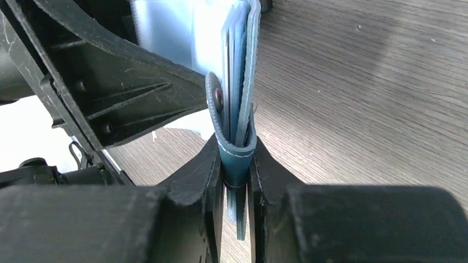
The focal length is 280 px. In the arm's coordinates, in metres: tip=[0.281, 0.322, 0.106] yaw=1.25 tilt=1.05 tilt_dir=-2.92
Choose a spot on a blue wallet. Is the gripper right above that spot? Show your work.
Blue wallet: pixel (197, 27)
Spot straight below the gripper: (317, 126)
Error right in the picture ≈ -0.021 m
Error up in the picture ≈ 0.061 m
Picture right, in the arm's axes = (cos(yaw), sin(yaw)) = (cos(1.25), sin(1.25)) = (0.315, 0.949)
Picture up, in the arm's axes = (-sin(yaw), cos(yaw)) = (-0.949, 0.315)
Move = error right · picture right + error up · picture up = -0.021 · (0.315, 0.949) + 0.061 · (-0.949, 0.315) = (-0.065, -0.001) m
Target = tip + move = (0.281, 0.322) + (-0.065, -0.001) = (0.216, 0.321) m
Distance to move = √((-0.065)² + (-0.001)²) = 0.065 m
Lined up (within 0.02 m)? 0.065 ≥ 0.02, so no
